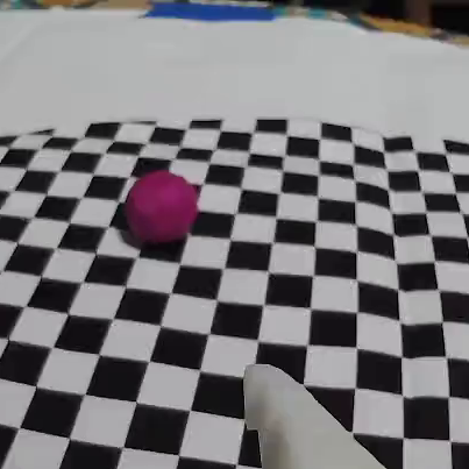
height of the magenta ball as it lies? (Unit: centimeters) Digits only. 2.9
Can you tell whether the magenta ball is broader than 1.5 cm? yep
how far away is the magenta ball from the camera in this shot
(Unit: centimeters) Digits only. 27.9
